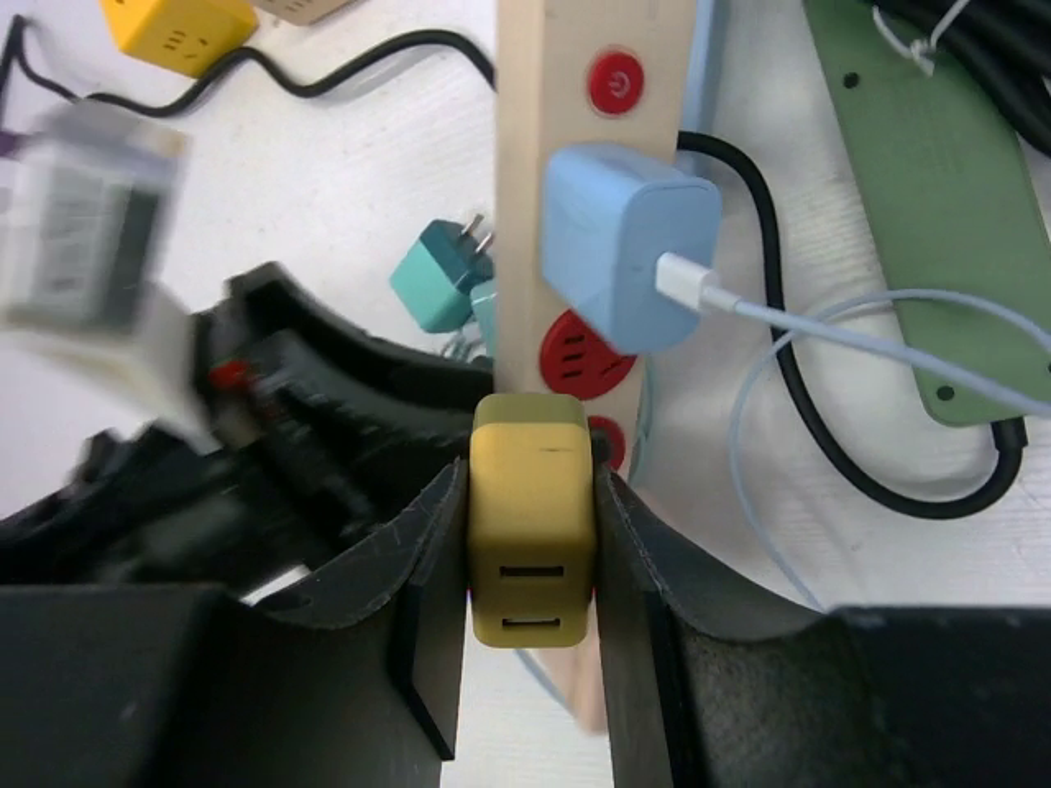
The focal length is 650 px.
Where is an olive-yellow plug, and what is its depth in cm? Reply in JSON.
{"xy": [529, 542], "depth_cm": 12.1}
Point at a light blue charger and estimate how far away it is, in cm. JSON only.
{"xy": [624, 247], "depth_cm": 14.5}
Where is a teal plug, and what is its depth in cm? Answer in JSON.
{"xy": [436, 273], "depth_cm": 32.2}
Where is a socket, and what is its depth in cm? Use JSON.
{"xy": [559, 99], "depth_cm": 16.0}
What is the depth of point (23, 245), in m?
0.12
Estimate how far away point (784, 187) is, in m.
0.27
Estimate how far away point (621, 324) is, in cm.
15.5
